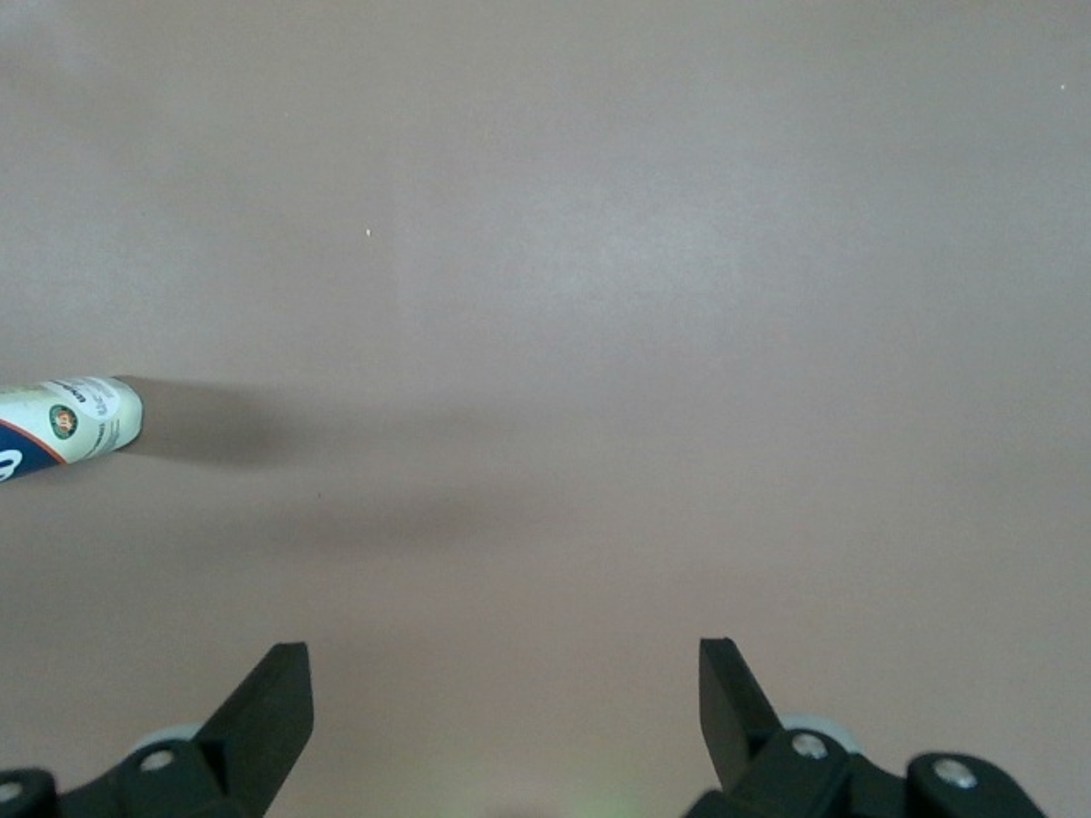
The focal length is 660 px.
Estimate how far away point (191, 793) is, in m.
0.097
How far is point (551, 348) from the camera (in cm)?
64.4
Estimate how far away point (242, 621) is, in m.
0.675
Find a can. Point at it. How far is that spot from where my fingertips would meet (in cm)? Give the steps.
Where the fingertips would meet: at (506, 651), depth ~ 16.4 cm
Can: at (62, 421), depth ~ 50.7 cm
Ahead = object depth - fingertip depth = 50.7 - 16.4 = 34.3 cm
Right of the fingertips ~ -36.8 cm
Down from the fingertips ~ -5.2 cm
Total distance = sqrt(ahead**2 + right**2 + down**2) = sqrt(34.3**2 + (-36.8)**2 + (-5.2)**2) = 50.6 cm
